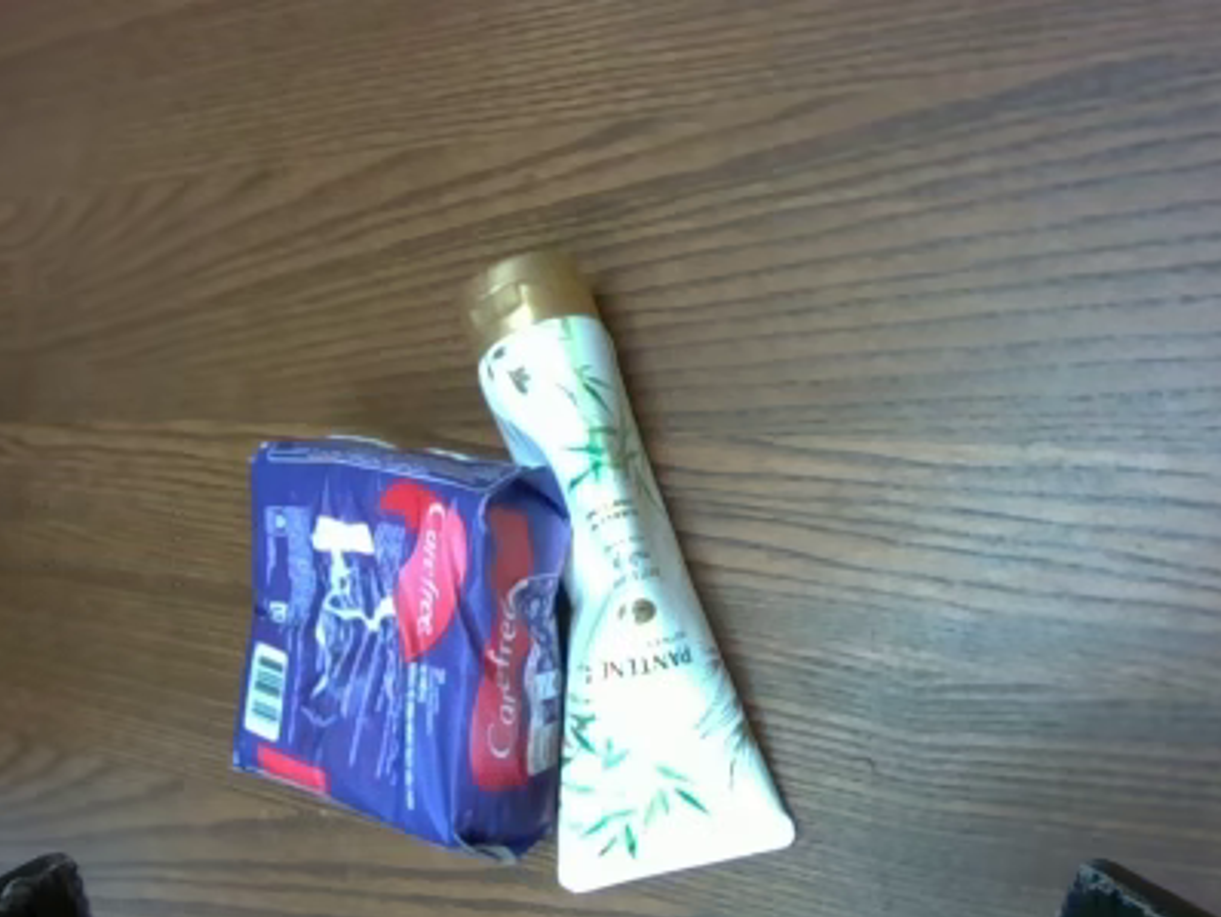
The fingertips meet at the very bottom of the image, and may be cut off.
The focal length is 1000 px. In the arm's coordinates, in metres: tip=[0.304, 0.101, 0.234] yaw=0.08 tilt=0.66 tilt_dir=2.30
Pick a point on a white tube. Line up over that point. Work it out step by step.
White tube: pixel (670, 808)
Spot straight below the gripper: (899, 716)
Gap right in the picture ≈ -0.068 m
Gap up in the picture ≈ -0.030 m
Picture right, in the arm's axes = (cos(yaw), sin(yaw)) = (cos(0.08), sin(0.08)) = (0.997, 0.080)
Picture up, in the arm's axes = (-sin(yaw), cos(yaw)) = (-0.080, 0.997)
Move = gap right × picture right + gap up × picture up = -0.068 × (0.997, 0.080) + (-0.030) × (-0.080, 0.997) = (-0.065, -0.035) m
New position = tip + move = (0.304, 0.101) + (-0.065, -0.035) = (0.239, 0.066) m
Length of the move = √((-0.065)² + (-0.035)²) = 0.074 m
Lined up to begin with (within 0.02 m)? 0.074 ≥ 0.02, so no
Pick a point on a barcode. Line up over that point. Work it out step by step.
Barcode: pixel (265, 660)
Spot straight below the gripper: (899, 716)
Gap right in the picture ≈ -0.212 m
Gap up in the picture ≈ 0.015 m
Picture right, in the arm's axes = (cos(yaw), sin(yaw)) = (cos(0.08), sin(0.08)) = (0.997, 0.080)
Picture up, in the arm's axes = (-sin(yaw), cos(yaw)) = (-0.080, 0.997)
Move = gap right × picture right + gap up × picture up = -0.212 × (0.997, 0.080) + 0.015 × (-0.080, 0.997) = (-0.213, -0.002) m
New position = tip + move = (0.304, 0.101) + (-0.213, -0.002) = (0.091, 0.099) m
Length of the move = √((-0.213)² + (-0.002)²) = 0.213 m
Lined up to begin with (within 0.02 m)? 0.213 ≥ 0.02, so no
